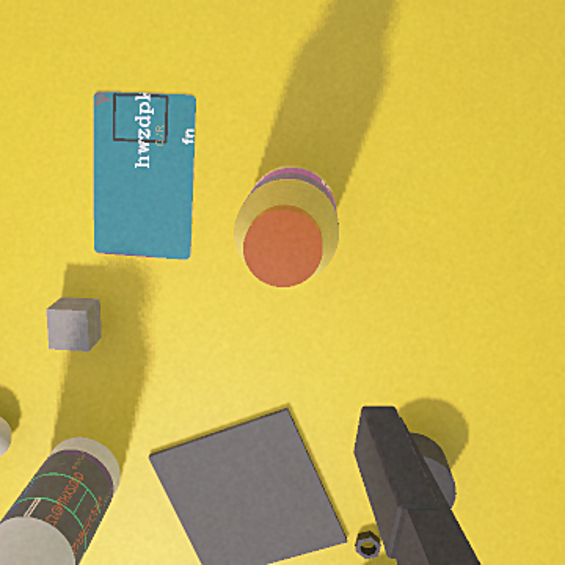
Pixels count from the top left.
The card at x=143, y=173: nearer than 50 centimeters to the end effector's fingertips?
yes
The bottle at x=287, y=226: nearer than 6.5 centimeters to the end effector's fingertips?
no
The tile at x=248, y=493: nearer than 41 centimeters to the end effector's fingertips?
yes
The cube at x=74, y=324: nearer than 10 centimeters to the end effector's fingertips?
no
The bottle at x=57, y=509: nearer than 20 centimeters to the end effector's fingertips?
no
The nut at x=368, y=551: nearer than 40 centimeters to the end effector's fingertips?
yes
